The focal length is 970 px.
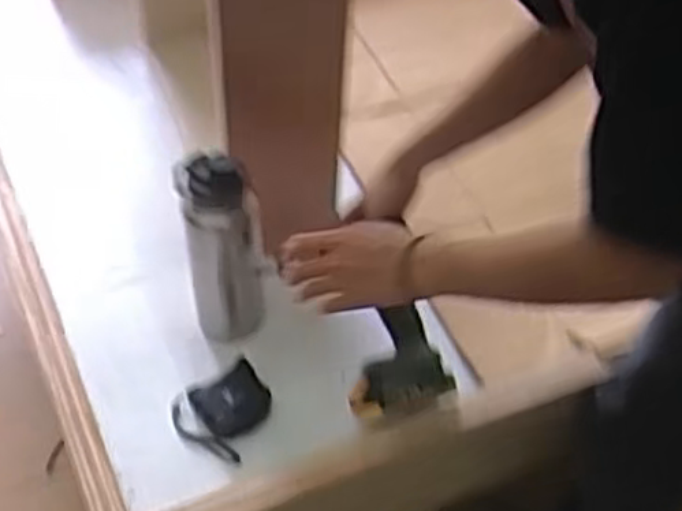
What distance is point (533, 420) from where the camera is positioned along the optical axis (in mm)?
1142

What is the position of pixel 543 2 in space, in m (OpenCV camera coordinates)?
(0.190, -0.238, 0.903)

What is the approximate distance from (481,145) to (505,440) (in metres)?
0.36

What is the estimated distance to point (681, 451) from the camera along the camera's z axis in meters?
1.21

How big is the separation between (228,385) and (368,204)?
0.27 metres

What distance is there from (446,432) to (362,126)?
1.781 ft

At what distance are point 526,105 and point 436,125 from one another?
0.323 feet

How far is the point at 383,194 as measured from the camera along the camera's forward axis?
1.12m

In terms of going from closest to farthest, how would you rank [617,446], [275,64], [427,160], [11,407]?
[275,64]
[427,160]
[617,446]
[11,407]

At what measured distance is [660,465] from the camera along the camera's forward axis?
1.23m

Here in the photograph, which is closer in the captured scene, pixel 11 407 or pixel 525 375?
pixel 525 375

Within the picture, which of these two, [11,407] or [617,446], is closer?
[617,446]

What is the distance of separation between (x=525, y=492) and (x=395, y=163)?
21.20 inches

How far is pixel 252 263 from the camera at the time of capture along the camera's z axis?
108.1cm

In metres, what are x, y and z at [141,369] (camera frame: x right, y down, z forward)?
(-0.243, 0.139, 1.184)

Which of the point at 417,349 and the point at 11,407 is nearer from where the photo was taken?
the point at 417,349

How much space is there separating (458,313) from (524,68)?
1.347ft

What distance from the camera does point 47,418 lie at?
1.59 meters

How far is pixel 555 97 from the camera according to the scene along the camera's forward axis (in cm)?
100.0

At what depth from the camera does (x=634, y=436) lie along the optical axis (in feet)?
3.92

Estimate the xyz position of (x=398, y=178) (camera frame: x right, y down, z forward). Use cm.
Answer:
(6.5, -8.8, 110.1)

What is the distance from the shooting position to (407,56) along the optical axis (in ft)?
5.51

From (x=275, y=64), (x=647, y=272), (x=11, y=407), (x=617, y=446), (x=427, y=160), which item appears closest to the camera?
(x=647, y=272)
